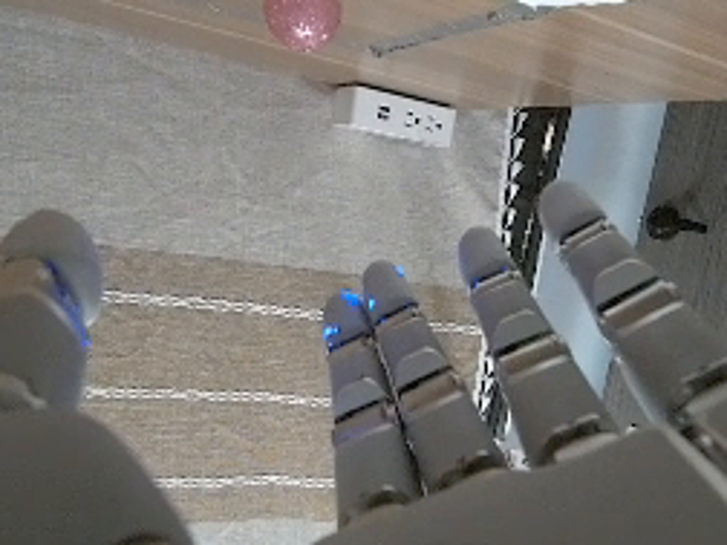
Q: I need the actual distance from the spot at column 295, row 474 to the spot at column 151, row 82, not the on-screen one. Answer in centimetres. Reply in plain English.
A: About 49.3 cm apart.
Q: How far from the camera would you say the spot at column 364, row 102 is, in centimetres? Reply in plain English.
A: It's roughly 77.1 cm from the lens.
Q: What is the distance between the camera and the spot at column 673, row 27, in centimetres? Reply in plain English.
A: 33.3 cm, roughly.
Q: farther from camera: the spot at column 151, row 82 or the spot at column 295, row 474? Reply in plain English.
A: I'd go with the spot at column 295, row 474.
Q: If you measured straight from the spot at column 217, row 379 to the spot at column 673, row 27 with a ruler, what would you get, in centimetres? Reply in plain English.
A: ~64.5 cm
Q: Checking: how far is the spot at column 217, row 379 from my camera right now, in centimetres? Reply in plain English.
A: Estimated at 82.1 cm.
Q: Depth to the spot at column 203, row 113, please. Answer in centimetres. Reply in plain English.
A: Close to 76.9 cm.
